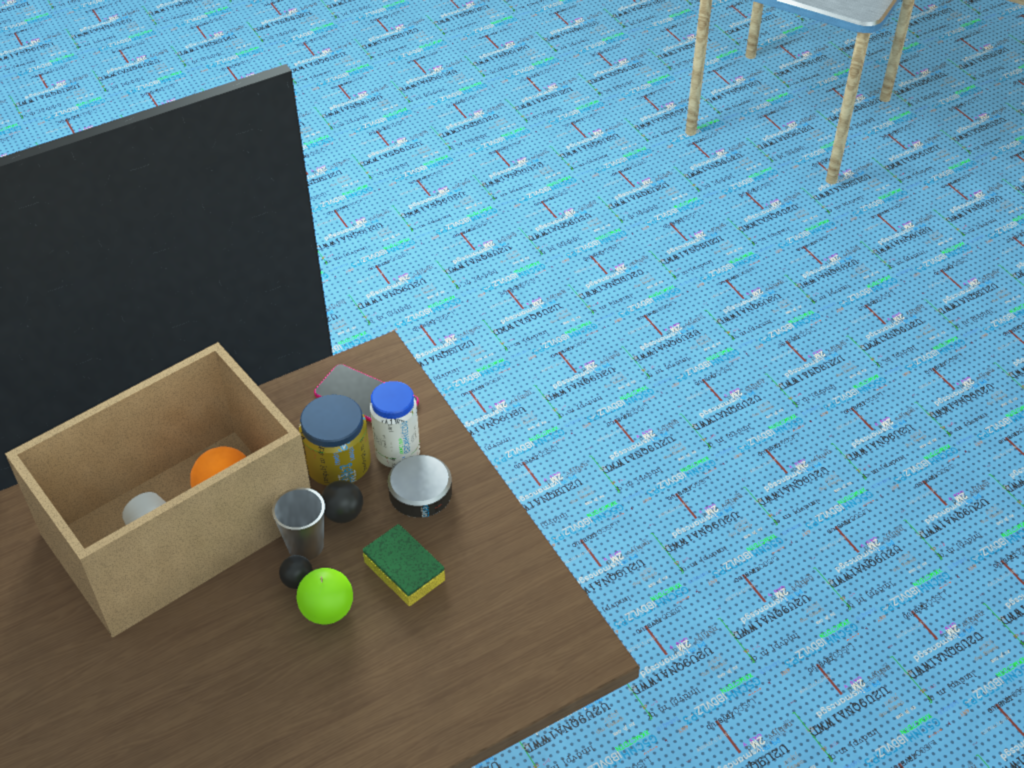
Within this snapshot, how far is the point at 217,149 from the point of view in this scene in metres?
2.084

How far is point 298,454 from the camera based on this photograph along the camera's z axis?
5.693ft

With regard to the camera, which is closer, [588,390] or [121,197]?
[121,197]

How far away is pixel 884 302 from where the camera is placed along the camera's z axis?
311.3 cm

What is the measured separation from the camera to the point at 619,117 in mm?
3561

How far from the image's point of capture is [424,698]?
165.9cm

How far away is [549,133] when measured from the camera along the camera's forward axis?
351.8 centimetres

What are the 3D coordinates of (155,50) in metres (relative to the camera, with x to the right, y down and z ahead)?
(-0.970, -0.908, 3.761)

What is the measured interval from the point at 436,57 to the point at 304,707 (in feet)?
8.010

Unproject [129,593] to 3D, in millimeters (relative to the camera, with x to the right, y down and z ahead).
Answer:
(-466, 255, 1685)

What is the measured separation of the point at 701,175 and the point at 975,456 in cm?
100.7

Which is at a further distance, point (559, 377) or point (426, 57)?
point (426, 57)

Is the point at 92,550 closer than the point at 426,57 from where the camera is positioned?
Yes

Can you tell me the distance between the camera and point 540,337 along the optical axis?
3043 millimetres

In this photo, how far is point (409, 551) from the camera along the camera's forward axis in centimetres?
176.6

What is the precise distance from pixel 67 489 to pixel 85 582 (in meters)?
0.172

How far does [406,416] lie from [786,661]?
1041 millimetres
